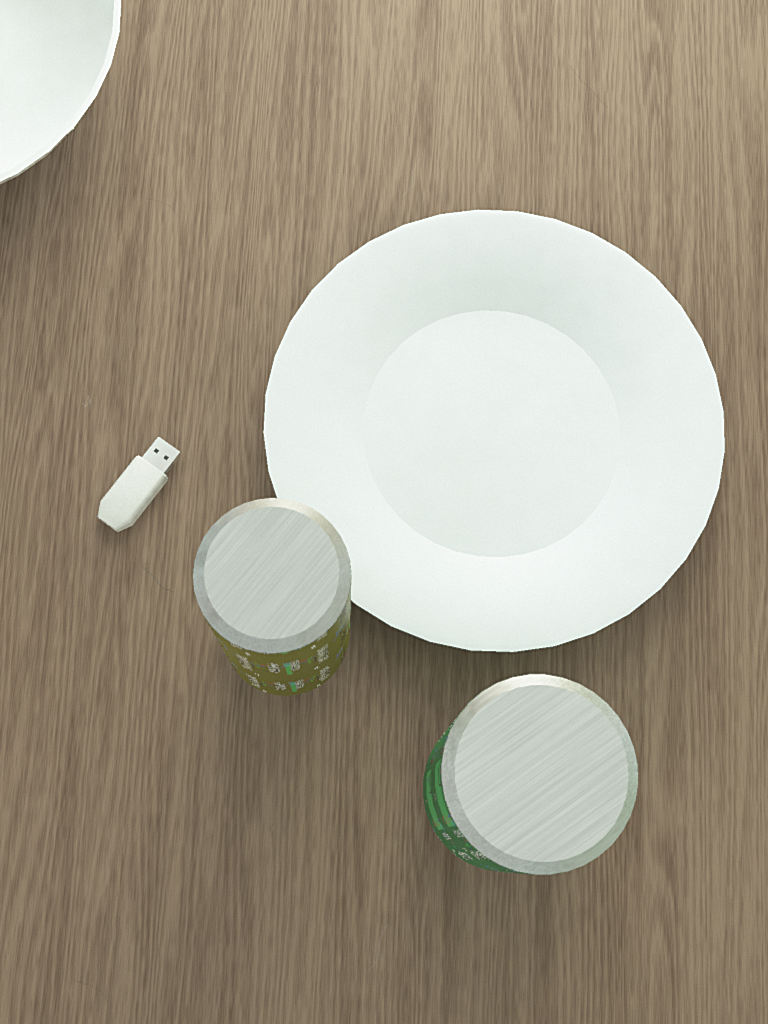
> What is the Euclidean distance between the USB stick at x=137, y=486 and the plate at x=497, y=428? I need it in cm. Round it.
About 16 cm.
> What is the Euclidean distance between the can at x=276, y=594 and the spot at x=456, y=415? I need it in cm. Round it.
About 18 cm.
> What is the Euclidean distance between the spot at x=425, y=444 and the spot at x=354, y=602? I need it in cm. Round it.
About 8 cm.
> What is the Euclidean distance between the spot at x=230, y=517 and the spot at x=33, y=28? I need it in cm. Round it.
About 31 cm.
